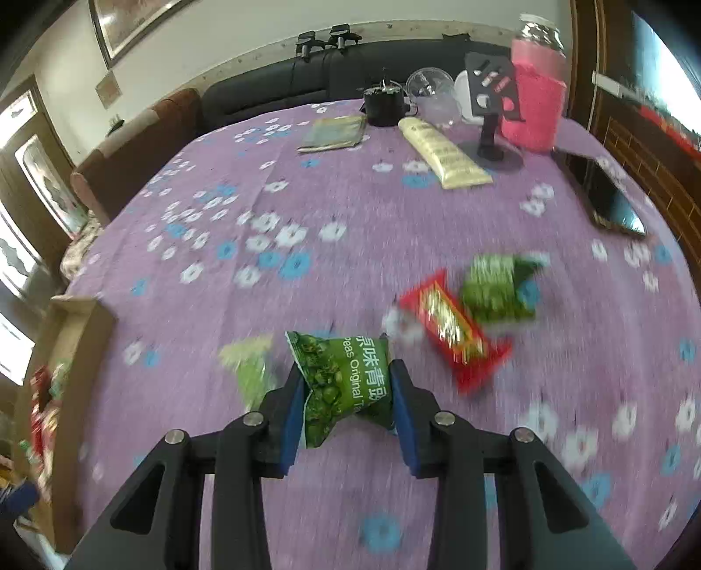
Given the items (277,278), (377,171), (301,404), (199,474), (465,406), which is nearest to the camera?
(199,474)

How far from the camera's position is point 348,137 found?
30.6 centimetres

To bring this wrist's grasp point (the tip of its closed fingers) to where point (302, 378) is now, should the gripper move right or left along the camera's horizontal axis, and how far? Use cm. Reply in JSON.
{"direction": "left", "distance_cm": 2.0}

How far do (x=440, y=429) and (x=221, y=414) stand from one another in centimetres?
13.0

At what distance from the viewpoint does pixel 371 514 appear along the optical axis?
0.10 meters

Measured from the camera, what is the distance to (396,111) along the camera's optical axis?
308 mm

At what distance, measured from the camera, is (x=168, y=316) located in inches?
7.58

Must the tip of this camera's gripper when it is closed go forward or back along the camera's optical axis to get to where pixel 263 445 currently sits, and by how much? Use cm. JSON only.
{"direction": "back", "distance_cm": 6.1}

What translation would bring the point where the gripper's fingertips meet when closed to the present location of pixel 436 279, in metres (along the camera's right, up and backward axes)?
(0.047, 0.046, -0.013)

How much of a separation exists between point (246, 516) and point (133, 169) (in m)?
1.56

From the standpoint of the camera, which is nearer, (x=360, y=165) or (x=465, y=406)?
(x=465, y=406)

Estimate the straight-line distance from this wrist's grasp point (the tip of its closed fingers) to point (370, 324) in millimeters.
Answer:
37

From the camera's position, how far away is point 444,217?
197 millimetres

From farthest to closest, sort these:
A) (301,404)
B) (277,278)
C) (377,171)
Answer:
(377,171) → (277,278) → (301,404)

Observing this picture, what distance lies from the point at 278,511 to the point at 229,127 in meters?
0.67

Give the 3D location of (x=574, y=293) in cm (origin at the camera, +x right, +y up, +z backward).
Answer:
(15.5, 0.2, -13.7)

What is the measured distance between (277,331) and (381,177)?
0.18m

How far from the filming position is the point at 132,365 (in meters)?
0.17

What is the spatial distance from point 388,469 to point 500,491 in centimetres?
6.7

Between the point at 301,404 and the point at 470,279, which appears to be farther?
the point at 470,279

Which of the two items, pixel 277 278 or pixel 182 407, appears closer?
pixel 182 407

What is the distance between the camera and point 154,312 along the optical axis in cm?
19.9

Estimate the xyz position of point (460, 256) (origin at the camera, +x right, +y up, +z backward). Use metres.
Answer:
(0.077, 0.027, -0.173)

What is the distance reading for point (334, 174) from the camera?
26.2cm

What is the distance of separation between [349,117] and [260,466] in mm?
436

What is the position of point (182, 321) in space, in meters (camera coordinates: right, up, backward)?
(-0.135, -0.020, -0.187)

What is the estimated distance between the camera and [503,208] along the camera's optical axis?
0.19 metres
